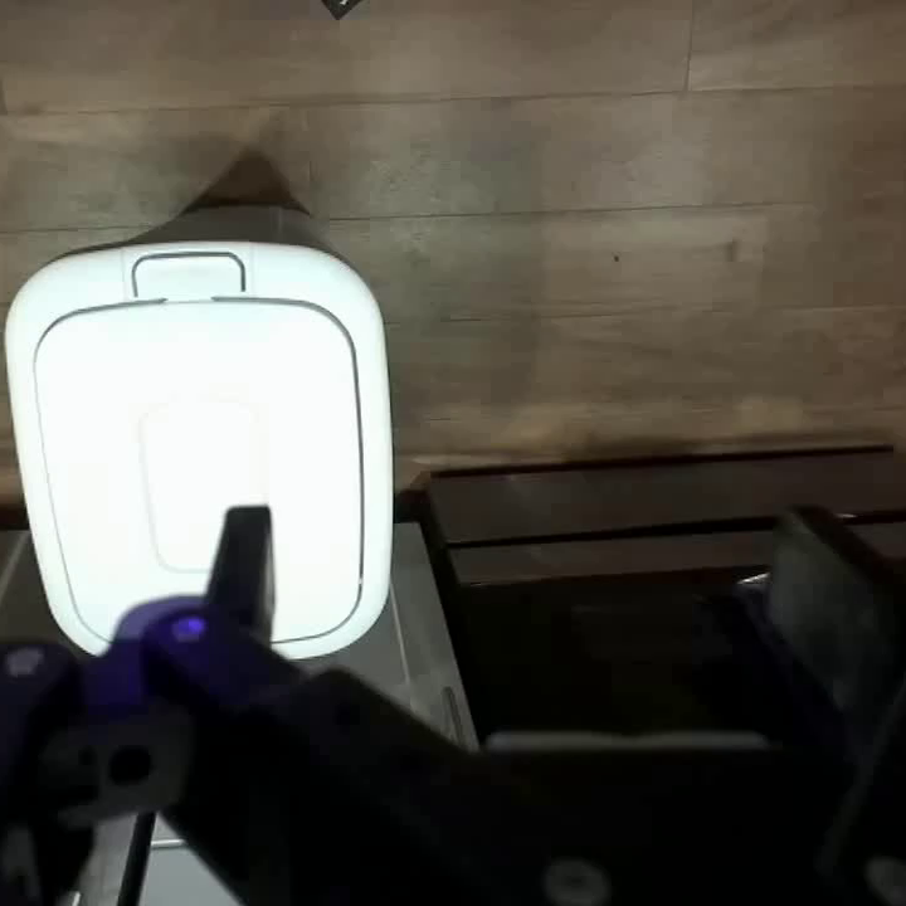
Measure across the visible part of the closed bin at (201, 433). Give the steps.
Real size ≈ 30.5 cm
Edges: (13, 427), (389, 396)
Size in pixels = √((389 − 13)² + (427 − 396)²) = 377 px
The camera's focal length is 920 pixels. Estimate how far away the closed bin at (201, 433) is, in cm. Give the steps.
Distance = focal length × real size ÷ size in pixels = 920 × 30.5 ÷ 377 = 74.4 cm
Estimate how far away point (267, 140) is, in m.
1.246
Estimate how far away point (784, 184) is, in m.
1.287
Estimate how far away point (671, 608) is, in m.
1.021
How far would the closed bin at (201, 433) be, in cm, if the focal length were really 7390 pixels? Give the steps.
Distance = focal length × real size ÷ size in pixels = 7390 × 30.5 ÷ 377 = 597.9 cm
